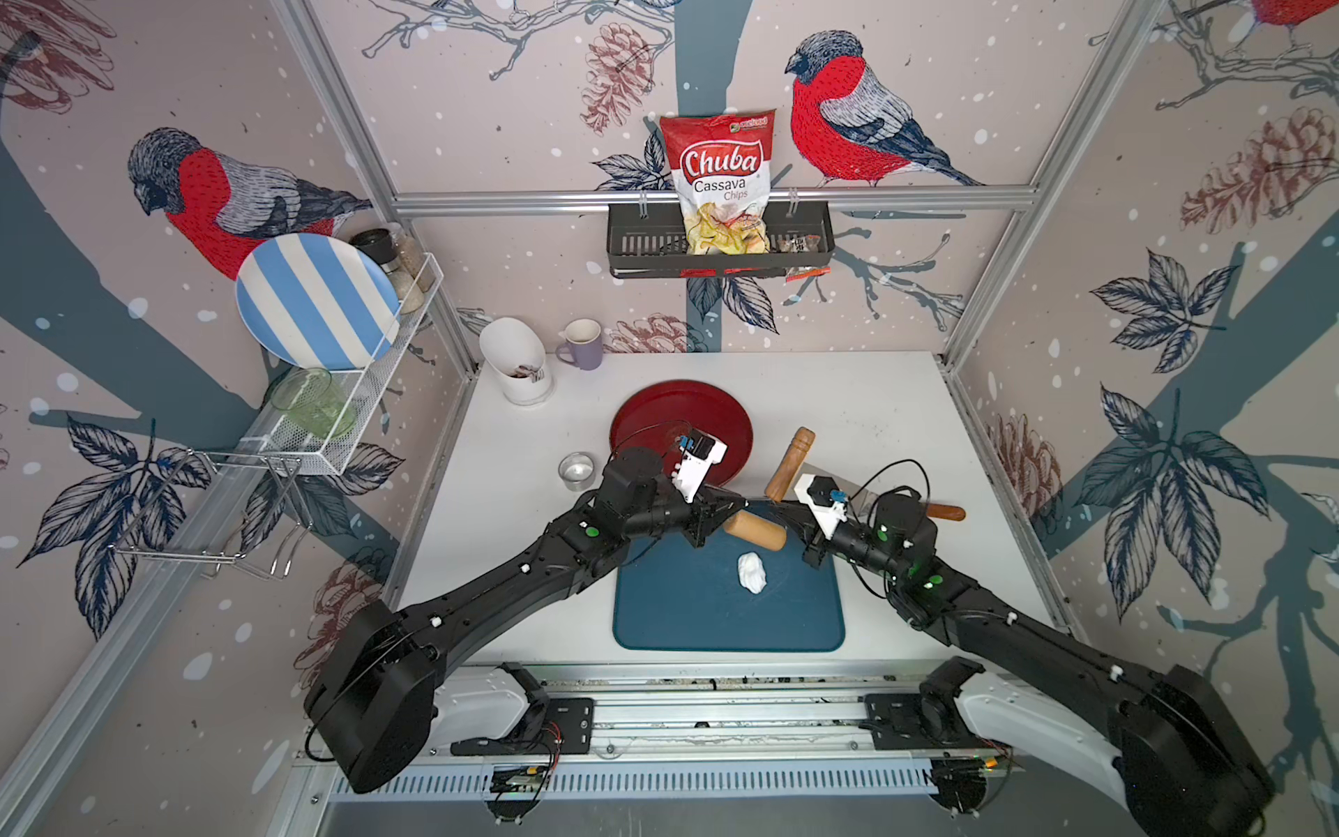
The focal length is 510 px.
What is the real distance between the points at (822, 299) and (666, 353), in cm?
39.6
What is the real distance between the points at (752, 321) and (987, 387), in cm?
55.1
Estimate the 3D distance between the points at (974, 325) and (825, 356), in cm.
34.3
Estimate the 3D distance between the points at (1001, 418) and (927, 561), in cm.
62.1
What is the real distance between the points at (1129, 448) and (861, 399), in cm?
48.2
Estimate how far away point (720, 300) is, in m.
1.180
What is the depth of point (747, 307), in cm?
119.4
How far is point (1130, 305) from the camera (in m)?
0.773
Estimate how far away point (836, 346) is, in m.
1.269
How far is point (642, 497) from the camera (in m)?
0.612
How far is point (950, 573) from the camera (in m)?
0.633
